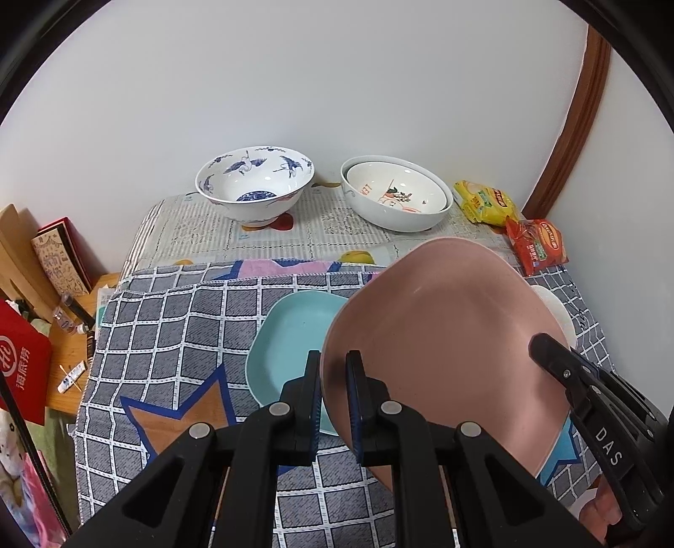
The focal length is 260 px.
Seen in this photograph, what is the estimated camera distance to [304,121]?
0.383m

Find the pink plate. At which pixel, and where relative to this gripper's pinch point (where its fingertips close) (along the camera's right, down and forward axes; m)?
(438, 337), offset (0.064, -0.008, 0.016)

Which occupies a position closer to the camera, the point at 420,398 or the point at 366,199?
the point at 420,398

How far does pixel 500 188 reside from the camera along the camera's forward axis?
1.825 ft

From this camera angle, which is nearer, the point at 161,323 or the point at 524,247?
the point at 161,323

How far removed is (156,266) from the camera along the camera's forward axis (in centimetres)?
31.6

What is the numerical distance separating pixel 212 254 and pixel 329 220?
0.190 metres

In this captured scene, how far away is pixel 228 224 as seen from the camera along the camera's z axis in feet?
1.266

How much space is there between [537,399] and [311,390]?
0.150 metres

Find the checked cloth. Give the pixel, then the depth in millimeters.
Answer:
(168, 329), 253 millimeters

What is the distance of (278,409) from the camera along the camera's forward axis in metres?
0.076

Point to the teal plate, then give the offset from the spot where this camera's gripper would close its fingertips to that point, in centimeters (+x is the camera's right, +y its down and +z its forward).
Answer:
(291,337), offset (-4.4, 1.2, 13.9)

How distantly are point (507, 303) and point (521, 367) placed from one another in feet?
0.148

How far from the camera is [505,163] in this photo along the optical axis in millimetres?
493

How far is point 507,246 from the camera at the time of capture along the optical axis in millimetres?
448

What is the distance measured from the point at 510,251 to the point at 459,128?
0.280 metres

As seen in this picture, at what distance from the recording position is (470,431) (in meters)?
0.063

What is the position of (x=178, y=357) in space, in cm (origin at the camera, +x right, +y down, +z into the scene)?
(-15.9, 6.5, 22.7)

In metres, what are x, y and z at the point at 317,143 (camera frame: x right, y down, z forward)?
(-0.028, -0.276, 0.421)

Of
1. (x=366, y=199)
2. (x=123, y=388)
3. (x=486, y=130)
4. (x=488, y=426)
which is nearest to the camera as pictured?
(x=488, y=426)
